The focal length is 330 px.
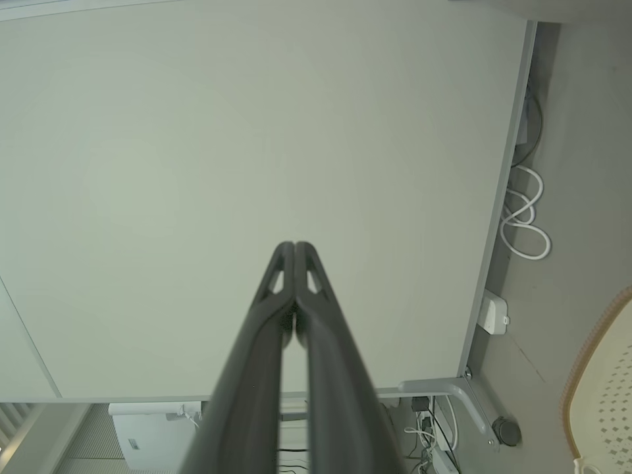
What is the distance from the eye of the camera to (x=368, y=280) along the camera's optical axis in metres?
0.78

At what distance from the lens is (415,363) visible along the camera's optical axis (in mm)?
912

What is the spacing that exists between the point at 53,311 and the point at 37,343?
13.9cm

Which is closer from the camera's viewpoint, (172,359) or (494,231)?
(494,231)

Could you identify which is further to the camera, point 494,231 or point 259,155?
point 494,231

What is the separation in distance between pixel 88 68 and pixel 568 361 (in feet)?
3.45

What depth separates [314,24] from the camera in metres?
0.55

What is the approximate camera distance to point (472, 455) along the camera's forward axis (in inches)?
40.91

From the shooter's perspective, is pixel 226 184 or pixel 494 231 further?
pixel 494 231

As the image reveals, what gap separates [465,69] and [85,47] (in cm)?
68.2

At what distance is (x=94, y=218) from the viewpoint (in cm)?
66.1

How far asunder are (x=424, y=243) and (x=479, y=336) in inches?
16.81

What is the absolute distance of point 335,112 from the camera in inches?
24.01

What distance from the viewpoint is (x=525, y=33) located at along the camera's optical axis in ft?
1.89

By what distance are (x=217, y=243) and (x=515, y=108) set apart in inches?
26.28

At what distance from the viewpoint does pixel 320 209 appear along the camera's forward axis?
27.27 inches

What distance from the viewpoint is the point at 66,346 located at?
80.7cm

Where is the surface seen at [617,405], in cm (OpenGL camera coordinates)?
(40.8, -22.8, -43.5)

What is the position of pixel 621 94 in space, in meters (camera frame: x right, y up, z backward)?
(0.472, 0.220, -0.496)

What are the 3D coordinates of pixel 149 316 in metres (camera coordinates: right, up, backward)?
(-0.421, -0.202, -0.784)

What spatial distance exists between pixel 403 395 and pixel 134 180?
0.90 meters
